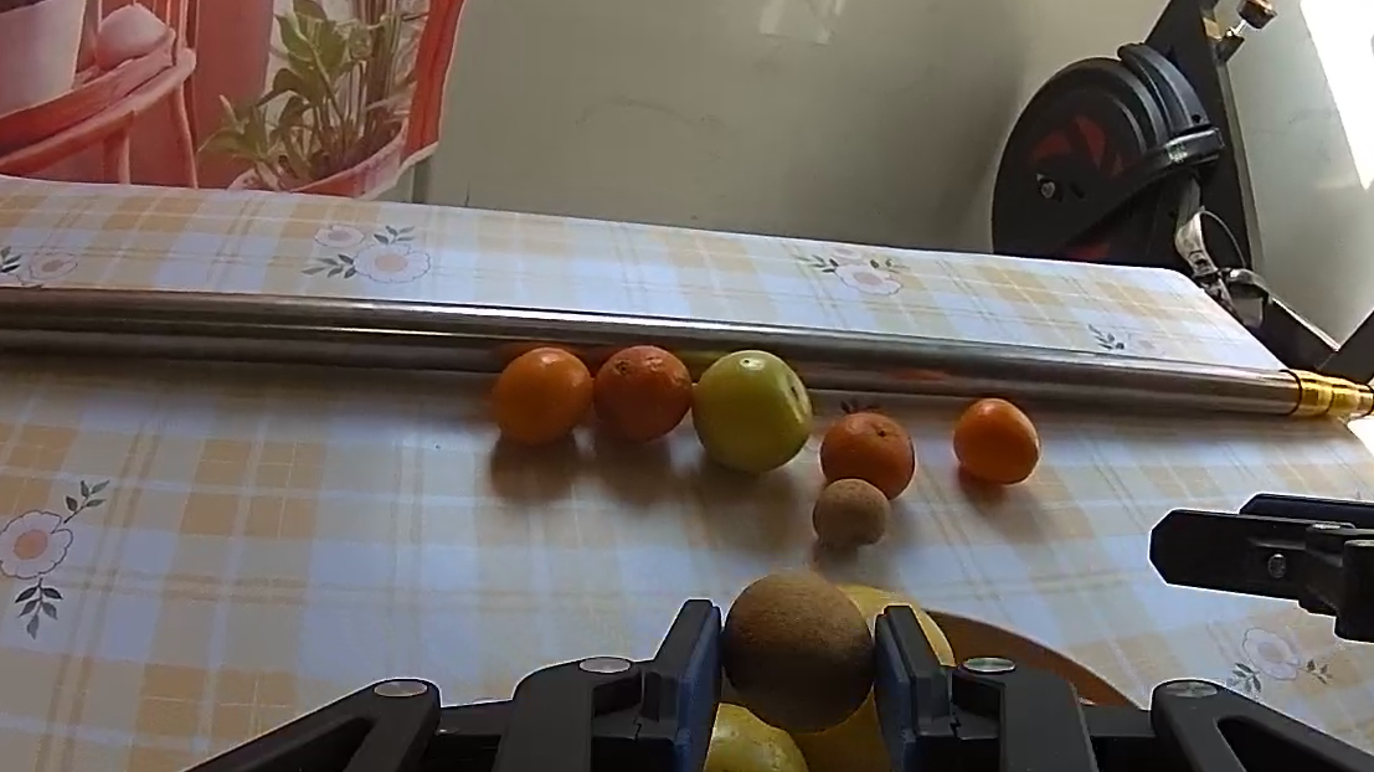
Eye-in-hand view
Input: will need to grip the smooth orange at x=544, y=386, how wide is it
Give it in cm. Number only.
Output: 3.9
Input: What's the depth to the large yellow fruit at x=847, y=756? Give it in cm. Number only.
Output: 23.2
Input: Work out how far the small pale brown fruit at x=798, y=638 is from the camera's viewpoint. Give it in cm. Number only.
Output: 14.2
